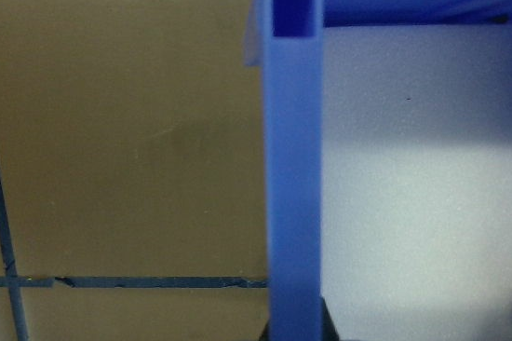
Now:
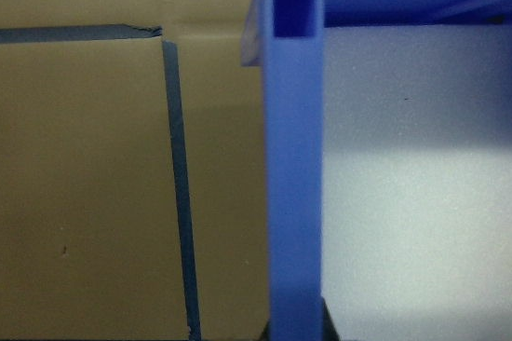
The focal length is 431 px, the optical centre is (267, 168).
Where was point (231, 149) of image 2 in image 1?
[28, 85]
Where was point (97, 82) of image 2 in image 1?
out of view
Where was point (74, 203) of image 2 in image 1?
out of view
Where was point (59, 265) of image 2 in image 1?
out of view
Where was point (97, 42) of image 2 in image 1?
out of view
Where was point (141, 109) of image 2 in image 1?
out of view
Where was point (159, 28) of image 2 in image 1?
out of view
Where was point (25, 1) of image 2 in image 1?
out of view
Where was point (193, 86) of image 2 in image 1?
out of view
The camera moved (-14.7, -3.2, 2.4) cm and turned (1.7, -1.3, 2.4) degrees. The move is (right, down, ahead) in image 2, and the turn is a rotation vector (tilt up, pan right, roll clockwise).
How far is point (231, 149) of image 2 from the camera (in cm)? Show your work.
Same point in image 1: (28, 85)
Lens distortion: small
Without the rotation = (28, 85) rotated by (-1.7, 1.3, -2.4) degrees = (39, 109)
Shift in x = 39 - 231 = -192 px
Pixels from centre = 39 - 267 = -228 px
Depth = (focal length * move right - pixels from centre * move ahead) / shift = (431 * (-14.7) - (-228) * 2.4) / (-192) = (-6335.7 - (-547.2)) / (-192) = -5788.5 / (-192) = 30.1 cm
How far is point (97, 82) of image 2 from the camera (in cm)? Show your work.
Same point in image 1: out of view, so can't triangulate
Estimated depth: about 29.9 cm
